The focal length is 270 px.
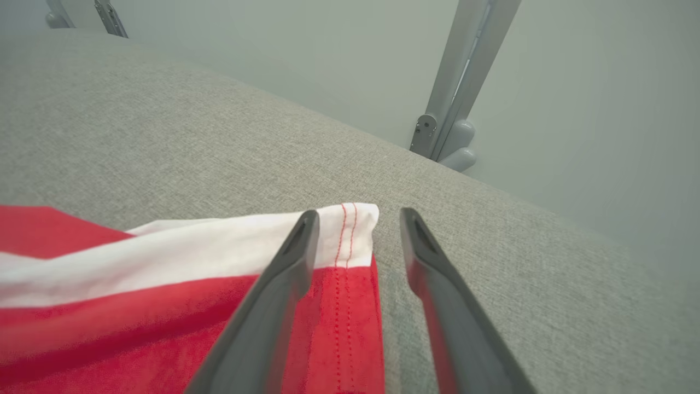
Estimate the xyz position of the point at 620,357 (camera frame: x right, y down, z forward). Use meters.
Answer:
(0.151, 0.089, 0.141)

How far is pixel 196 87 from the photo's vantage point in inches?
10.72

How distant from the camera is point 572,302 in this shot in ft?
0.528

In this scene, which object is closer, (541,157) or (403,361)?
(403,361)

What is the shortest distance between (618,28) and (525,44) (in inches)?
3.80

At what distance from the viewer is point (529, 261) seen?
6.97 inches

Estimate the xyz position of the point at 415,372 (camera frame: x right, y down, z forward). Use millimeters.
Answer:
(30, 81, 122)

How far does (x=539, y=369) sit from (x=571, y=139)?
0.367m

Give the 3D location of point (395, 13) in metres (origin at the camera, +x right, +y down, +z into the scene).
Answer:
(0.067, -0.264, 0.385)

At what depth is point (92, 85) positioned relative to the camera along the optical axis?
0.248 m

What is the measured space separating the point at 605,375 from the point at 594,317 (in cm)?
3.4

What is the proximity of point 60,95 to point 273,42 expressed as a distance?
37.0 centimetres

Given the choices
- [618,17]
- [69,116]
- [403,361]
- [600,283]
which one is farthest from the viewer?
[618,17]

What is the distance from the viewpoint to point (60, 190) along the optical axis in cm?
16.2

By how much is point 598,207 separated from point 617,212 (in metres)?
0.025

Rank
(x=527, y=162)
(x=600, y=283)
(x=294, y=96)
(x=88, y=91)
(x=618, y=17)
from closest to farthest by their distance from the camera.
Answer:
(x=600, y=283), (x=88, y=91), (x=618, y=17), (x=527, y=162), (x=294, y=96)

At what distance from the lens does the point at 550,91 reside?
34.6cm

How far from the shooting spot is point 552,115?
36.3 centimetres

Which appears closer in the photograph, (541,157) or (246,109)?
(246,109)

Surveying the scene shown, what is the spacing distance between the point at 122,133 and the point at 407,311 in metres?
0.242

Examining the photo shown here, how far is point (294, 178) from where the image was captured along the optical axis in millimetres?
198

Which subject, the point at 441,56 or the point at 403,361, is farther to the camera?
the point at 441,56

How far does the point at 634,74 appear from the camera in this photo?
11.93 inches
